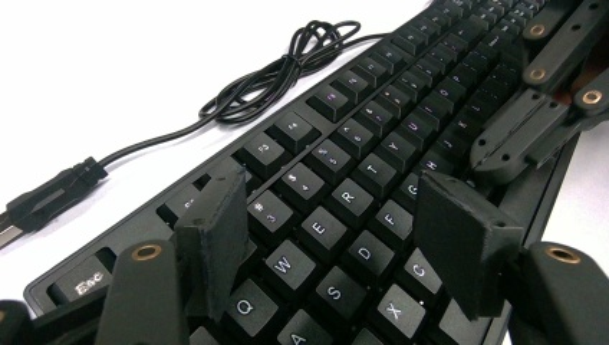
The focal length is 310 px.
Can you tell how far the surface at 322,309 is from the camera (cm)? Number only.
10.3
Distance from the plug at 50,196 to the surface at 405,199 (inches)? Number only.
5.6
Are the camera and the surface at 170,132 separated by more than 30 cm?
Nope.
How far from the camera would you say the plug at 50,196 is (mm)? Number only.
120
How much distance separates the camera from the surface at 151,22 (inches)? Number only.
8.2
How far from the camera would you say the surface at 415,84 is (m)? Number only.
0.175
